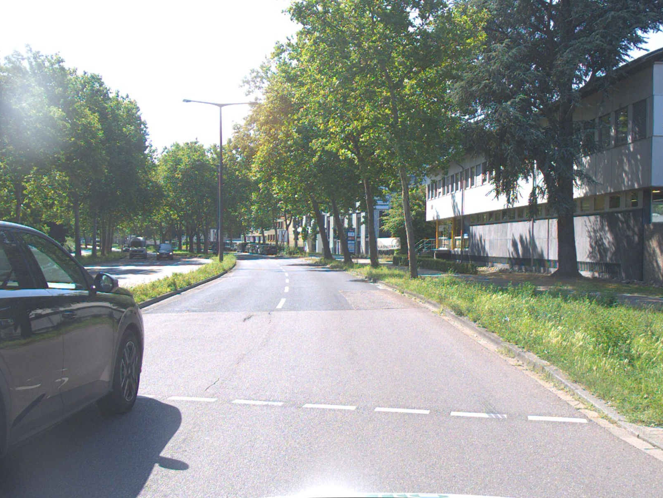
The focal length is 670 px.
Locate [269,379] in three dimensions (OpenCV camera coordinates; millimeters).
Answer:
(-695, 1406, 7620)

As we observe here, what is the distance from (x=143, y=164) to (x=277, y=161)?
1112 inches

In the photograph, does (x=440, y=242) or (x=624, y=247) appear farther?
(x=440, y=242)

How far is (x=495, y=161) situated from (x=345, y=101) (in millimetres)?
7537

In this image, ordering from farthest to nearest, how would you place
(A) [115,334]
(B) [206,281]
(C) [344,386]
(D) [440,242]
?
(D) [440,242] > (B) [206,281] > (C) [344,386] > (A) [115,334]

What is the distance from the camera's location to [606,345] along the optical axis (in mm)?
7853

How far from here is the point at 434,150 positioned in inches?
942

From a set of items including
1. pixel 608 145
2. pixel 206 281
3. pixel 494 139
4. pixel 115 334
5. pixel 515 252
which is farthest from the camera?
pixel 515 252

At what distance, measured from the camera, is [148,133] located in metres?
67.3

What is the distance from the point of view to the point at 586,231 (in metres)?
32.8

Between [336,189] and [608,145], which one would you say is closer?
[608,145]

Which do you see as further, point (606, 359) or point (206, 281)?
point (206, 281)

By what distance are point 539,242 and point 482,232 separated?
11.0 metres

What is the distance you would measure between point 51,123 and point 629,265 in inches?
1203

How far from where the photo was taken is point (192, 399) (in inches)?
261

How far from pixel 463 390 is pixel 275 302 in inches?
433

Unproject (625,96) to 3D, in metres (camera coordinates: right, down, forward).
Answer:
(12.62, -6.25, 28.15)

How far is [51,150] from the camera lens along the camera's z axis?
46571mm

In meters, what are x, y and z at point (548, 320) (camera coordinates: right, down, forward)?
(3.32, 1.04, 10.12)

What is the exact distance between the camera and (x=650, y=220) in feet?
90.6

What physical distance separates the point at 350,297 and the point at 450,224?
1693 inches

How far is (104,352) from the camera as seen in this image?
18.0ft

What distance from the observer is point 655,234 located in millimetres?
26769
